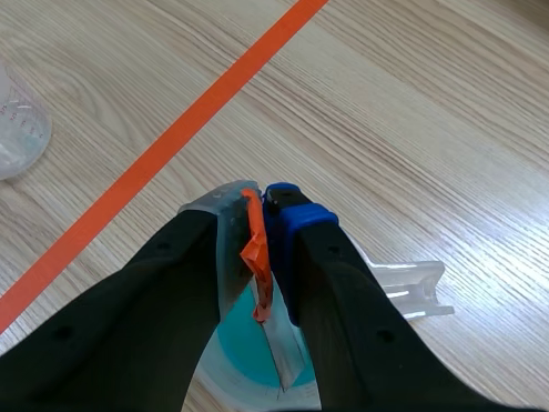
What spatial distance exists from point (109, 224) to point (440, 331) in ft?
0.787

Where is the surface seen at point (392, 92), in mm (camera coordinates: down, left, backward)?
(-86, -89, -321)

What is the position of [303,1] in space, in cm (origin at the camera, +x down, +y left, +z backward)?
(-17.1, -2.4, -35.4)

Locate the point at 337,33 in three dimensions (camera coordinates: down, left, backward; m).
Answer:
(-0.139, -0.051, -0.342)

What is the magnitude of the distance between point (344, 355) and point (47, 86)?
379 mm

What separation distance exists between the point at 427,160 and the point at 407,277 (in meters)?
0.085

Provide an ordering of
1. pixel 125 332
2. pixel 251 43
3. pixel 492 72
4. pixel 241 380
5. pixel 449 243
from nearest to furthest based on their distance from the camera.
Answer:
pixel 125 332, pixel 241 380, pixel 449 243, pixel 492 72, pixel 251 43

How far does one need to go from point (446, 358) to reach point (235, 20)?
30.0 centimetres

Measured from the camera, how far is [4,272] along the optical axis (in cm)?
32.3

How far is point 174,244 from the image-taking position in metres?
0.092

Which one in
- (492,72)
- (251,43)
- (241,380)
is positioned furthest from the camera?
(251,43)

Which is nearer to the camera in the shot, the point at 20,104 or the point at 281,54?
the point at 20,104

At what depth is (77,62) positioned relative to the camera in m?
0.368

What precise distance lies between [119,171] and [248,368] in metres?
0.174

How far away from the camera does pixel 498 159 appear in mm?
297

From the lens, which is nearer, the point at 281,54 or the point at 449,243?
the point at 449,243

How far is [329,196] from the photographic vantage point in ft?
1.004

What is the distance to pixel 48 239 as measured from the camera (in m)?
0.325

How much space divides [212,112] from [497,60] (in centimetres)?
22.3

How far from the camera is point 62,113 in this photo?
13.98 inches

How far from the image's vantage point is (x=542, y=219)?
0.282m

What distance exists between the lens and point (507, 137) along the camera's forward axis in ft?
0.984

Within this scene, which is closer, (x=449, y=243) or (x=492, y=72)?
(x=449, y=243)
